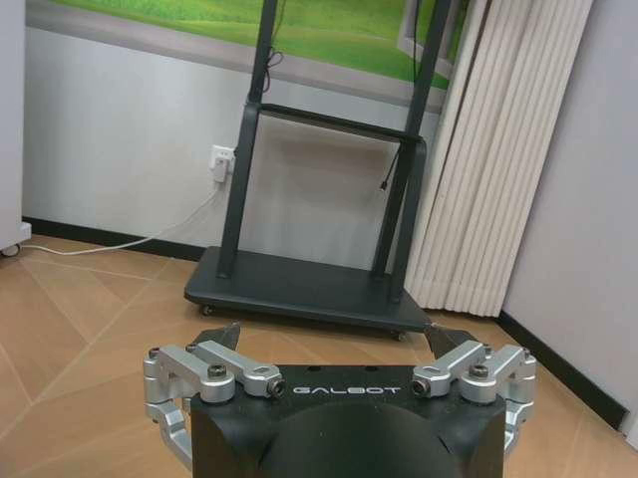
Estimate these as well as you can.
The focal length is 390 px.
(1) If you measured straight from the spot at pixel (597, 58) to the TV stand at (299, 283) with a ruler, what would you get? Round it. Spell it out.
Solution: One hundred fourteen centimetres
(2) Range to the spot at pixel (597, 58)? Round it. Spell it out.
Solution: One hundred eighteen centimetres
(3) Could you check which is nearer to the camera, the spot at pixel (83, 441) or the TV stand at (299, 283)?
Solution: The spot at pixel (83, 441)
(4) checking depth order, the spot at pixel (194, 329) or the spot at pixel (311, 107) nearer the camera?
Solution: The spot at pixel (194, 329)
